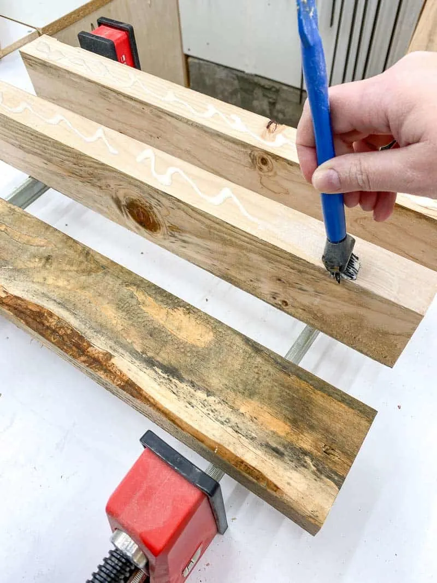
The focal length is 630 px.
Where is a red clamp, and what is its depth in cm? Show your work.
Position in the image: (112, 42)
Edges: (82, 31), (137, 52)
Size in the image = √((137 − 82)² + (52 − 31)²) = 59 px
Real size ≈ 6.2 cm
Distance from the camera = focal length × real size ÷ size in the image = 630 × 6.2 ÷ 59 = 66.2 cm
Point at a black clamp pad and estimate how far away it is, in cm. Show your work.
Position in the image: (190, 476)
Edges: (147, 431), (227, 527)
Size in the image = √((227 − 147)² + (527 − 431)²) = 125 px
Real size ≈ 7.9 cm
Distance from the camera = focal length × real size ÷ size in the image = 630 × 7.9 ÷ 125 = 39.8 cm
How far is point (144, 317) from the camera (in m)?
0.467
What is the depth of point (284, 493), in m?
0.398
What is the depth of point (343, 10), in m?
0.881
